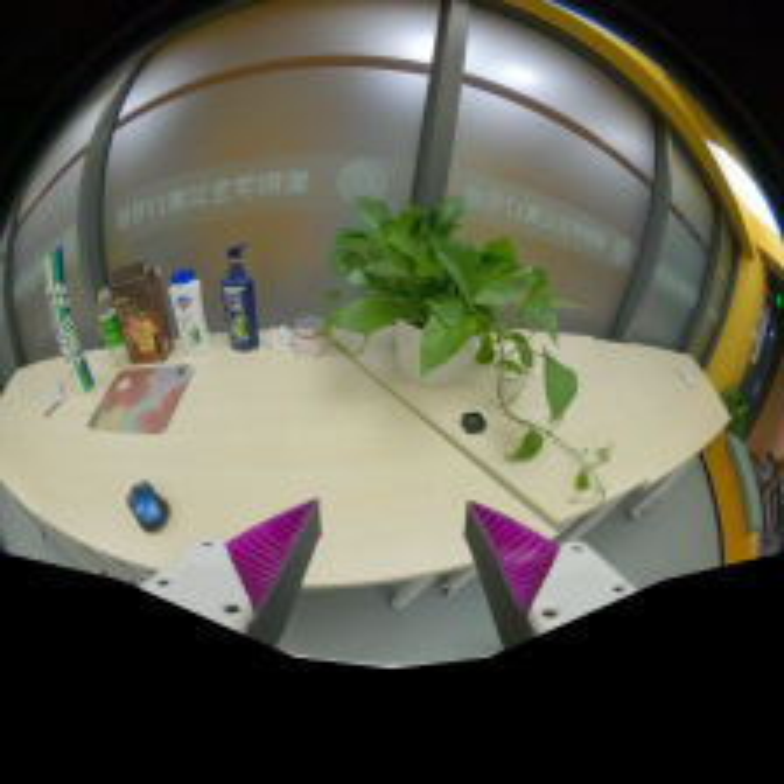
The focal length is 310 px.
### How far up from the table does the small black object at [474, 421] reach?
0.8 in

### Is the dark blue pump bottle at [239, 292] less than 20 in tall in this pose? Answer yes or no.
yes

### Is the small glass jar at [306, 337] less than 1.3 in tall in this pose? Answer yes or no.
no

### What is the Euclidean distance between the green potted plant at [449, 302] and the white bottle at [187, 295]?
20.9 in

